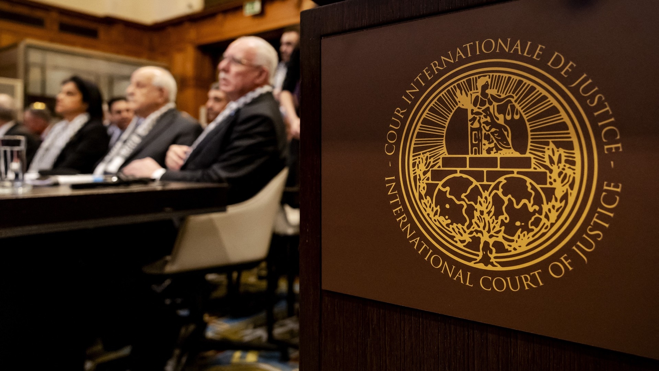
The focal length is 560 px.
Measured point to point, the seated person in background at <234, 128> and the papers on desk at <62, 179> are 0.84m apart.
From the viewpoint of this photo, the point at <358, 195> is 1.13m away.
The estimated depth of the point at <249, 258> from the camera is 2.59m.
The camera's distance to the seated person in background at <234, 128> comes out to 2.83m.
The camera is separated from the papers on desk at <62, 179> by 2.60m.
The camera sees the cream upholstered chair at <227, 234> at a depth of 2.48m.
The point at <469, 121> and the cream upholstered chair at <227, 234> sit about 1.64m from each other.
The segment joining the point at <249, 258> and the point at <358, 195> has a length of 1.55m.
